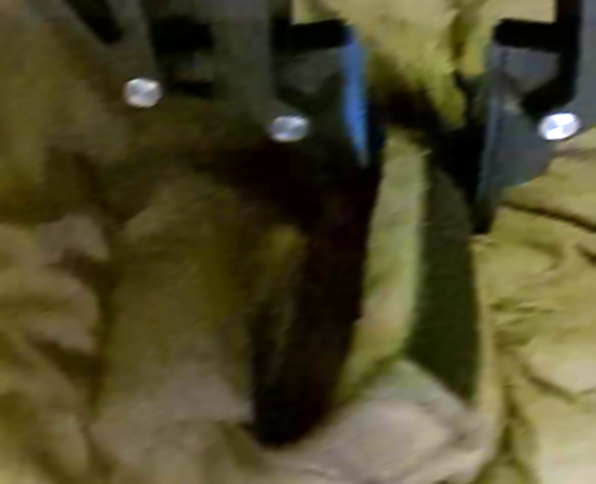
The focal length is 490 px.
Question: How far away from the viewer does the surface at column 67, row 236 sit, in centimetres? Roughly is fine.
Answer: 14 cm.

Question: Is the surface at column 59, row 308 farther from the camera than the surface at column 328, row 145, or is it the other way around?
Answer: The surface at column 59, row 308 is the farther one.

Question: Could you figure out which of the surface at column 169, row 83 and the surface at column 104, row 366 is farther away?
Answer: The surface at column 104, row 366, it's more distant.

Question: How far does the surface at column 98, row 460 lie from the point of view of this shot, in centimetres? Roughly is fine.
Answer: Approximately 13 cm.

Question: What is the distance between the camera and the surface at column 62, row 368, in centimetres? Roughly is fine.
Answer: About 13 cm.

